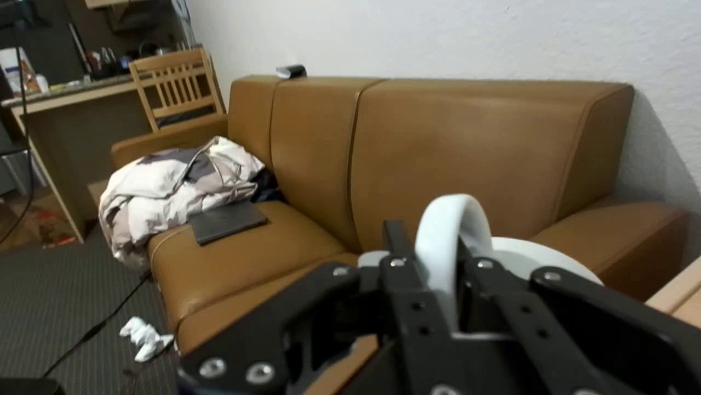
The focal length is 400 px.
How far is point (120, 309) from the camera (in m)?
1.92
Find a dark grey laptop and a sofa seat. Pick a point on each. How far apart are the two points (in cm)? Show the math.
Dark grey laptop: at (232, 218), depth ~ 136.9 cm
Sofa seat: at (203, 273), depth ~ 112.3 cm
Gap in the image plane ~ 14.2 cm
Depth gap = 136.9 - 112.3 = 24.6 cm
Straight-line distance = sqrt(gap in the image plane**2 + depth gap**2) = sqrt(14.2**2 + 24.6**2) = 28.4 cm
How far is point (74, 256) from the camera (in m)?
2.54
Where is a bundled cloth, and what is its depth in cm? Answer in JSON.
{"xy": [176, 182], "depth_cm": 151.4}
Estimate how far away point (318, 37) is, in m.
1.37
